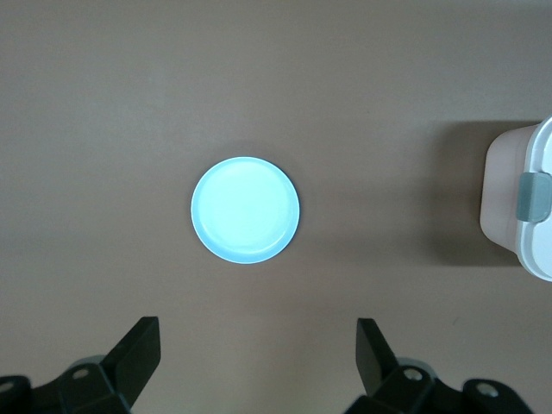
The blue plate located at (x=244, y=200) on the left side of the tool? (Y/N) Y
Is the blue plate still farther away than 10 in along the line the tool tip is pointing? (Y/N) Y
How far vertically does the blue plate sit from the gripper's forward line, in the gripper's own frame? 1.7 in up
